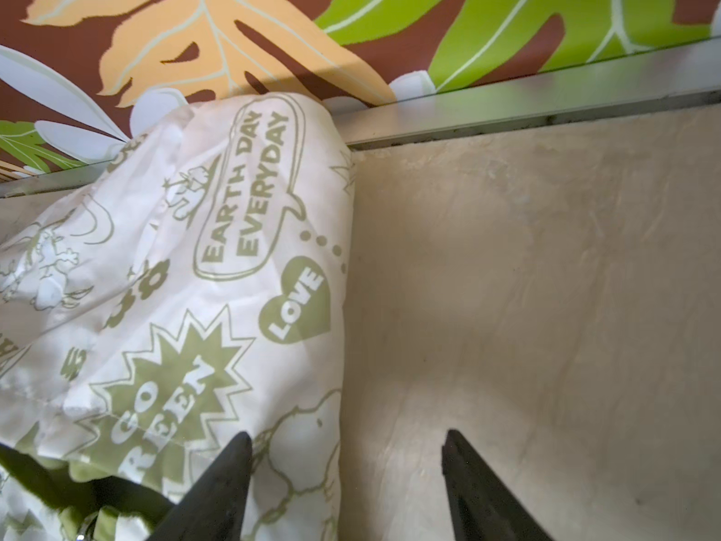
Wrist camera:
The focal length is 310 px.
The printed fabric at (212, 266) is how far from the camera? Roughly 4.5 inches.
teleop check: sideways distance from claw to the printed fabric at (212, 266)? Just about 2.0 inches left.
Along the gripper frame's vertical axis, how far is the printed fabric at (212, 266) from where the gripper points? Jog 1.5 inches up.
